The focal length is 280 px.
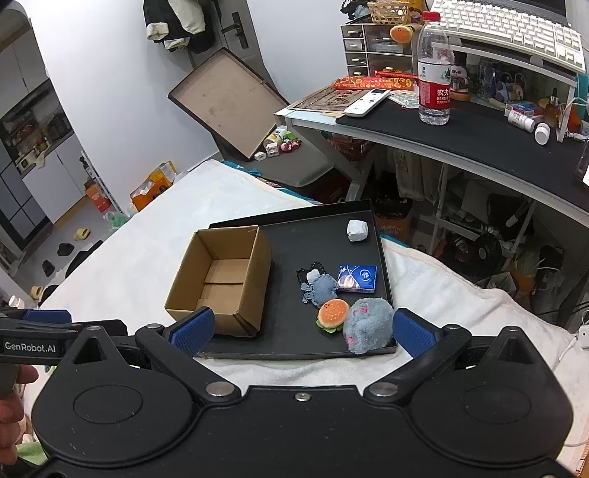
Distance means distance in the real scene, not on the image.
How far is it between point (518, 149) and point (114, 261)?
1.101 metres

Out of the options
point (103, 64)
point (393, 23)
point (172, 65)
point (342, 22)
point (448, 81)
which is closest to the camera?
point (448, 81)

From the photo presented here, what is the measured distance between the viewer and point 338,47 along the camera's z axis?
85.4 cm

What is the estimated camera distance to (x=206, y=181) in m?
0.949

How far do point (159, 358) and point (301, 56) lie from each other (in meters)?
1.232

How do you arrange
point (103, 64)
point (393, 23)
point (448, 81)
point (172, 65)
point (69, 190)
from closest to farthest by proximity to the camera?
point (448, 81), point (393, 23), point (103, 64), point (172, 65), point (69, 190)

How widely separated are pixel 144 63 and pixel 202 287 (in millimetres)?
1656

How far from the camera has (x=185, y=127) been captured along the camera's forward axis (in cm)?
178.0

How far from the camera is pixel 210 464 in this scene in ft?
0.112

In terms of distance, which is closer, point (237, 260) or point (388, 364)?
point (388, 364)

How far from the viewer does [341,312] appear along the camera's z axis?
1.515 feet

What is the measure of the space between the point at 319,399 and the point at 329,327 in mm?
420

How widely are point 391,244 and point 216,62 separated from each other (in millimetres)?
1009

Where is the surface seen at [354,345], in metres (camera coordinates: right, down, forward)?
(0.090, 0.161, 0.391)

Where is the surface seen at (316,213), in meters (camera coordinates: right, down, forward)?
(0.052, -0.062, 0.663)

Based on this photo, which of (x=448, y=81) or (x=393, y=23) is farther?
(x=393, y=23)

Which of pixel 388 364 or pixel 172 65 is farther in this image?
pixel 172 65

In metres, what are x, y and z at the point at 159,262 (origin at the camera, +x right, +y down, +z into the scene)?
(-0.379, 0.064, 0.713)

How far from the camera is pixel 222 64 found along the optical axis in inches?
38.50

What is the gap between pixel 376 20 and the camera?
536 mm

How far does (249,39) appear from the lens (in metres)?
1.106

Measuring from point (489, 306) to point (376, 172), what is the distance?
0.753 metres

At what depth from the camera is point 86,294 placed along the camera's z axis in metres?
0.701
